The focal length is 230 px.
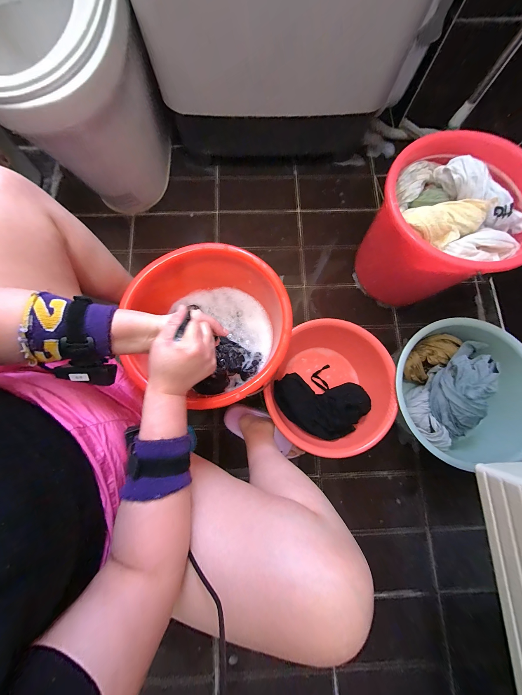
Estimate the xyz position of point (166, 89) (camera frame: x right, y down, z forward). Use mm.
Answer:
(-275, -751, 682)

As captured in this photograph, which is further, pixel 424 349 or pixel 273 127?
pixel 273 127

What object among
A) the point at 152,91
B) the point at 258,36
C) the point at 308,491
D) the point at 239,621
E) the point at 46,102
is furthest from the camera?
the point at 152,91

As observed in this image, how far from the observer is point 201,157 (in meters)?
0.883

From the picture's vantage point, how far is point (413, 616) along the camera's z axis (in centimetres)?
69.6

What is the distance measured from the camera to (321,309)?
0.809 metres

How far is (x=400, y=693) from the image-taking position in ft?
2.032

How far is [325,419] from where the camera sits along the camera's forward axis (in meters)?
0.684

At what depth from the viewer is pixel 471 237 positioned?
21.03 inches

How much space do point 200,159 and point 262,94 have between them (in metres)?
0.301

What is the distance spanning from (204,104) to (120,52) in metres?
0.280

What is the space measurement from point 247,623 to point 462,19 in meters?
1.403

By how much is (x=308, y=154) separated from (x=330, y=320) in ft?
2.265

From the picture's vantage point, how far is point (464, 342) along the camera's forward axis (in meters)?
0.670

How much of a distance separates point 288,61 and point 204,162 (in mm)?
390

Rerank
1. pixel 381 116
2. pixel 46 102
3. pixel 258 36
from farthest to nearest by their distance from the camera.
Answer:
pixel 381 116, pixel 258 36, pixel 46 102

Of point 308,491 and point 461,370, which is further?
point 461,370

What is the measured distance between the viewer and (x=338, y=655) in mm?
246

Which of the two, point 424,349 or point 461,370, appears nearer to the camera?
point 461,370

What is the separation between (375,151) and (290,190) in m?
0.368

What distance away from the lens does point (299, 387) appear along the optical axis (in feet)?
2.321

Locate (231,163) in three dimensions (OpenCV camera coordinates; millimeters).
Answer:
(-111, -705, 899)

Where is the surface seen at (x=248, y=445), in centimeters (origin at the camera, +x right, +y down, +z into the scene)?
(-3.2, 23.9, 57.3)
